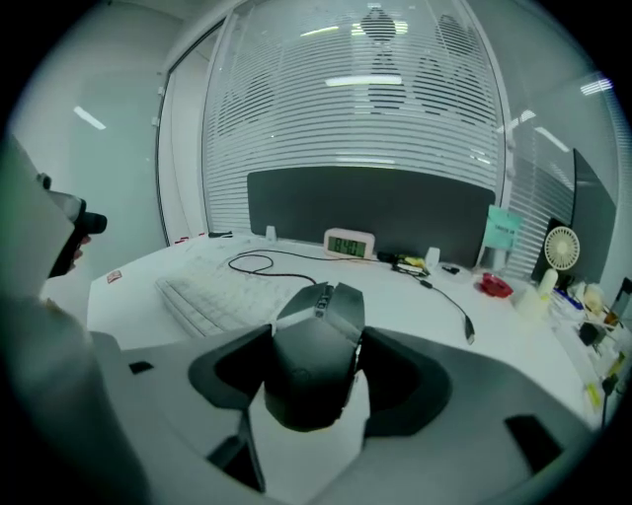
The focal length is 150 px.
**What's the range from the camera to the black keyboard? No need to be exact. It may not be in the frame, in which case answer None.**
None

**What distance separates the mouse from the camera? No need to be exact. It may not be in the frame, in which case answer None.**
Its depth is about 3 inches.

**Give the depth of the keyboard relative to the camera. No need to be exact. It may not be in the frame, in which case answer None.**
Approximately 9 inches.

